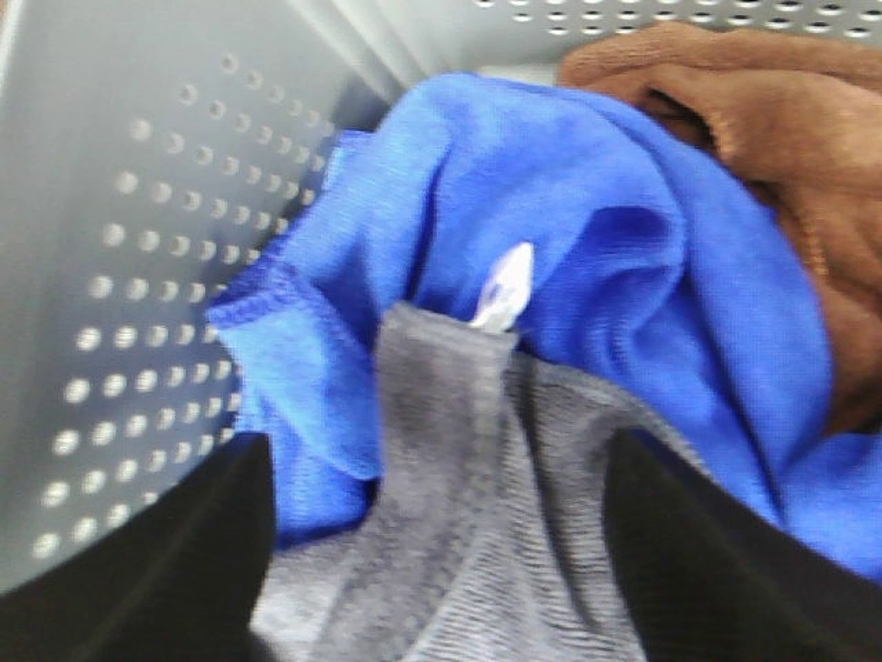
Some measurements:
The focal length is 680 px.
What would it take, sideways and vertically, for the arm to point at the brown cloth at pixel (x=782, y=106)?
The offset is 96 millimeters to the right and 55 millimeters up.

Quick one: fingertip distance to the bright blue cloth at pixel (x=671, y=288)?
83 millimeters from the fingertips.

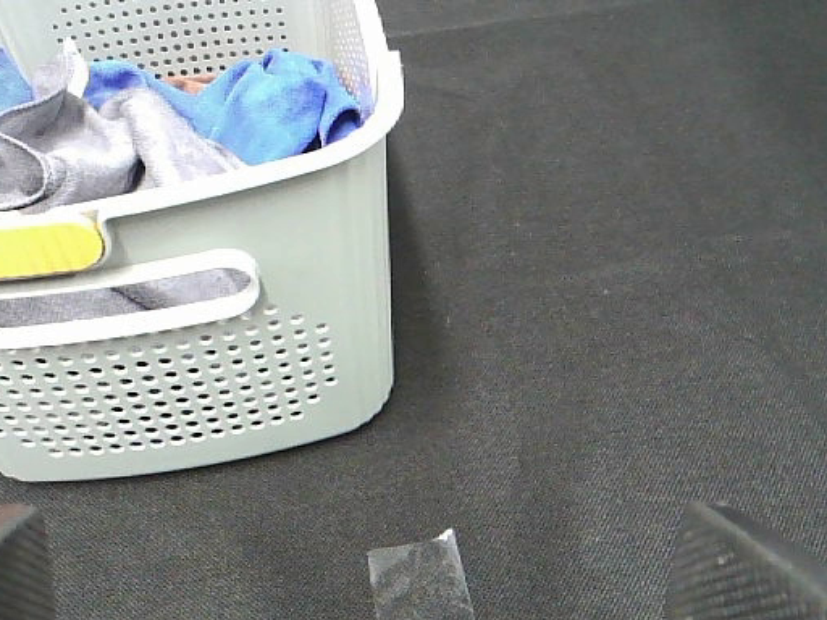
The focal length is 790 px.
What would it take, sideways and vertically, for the arm to point at the bright blue cloth at pixel (x=280, y=105)?
The offset is 46 millimeters to the left and 39 millimeters up.

Quick one: fingertip distance to the perforated grey basket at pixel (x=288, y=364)?
258 millimeters from the fingertips.

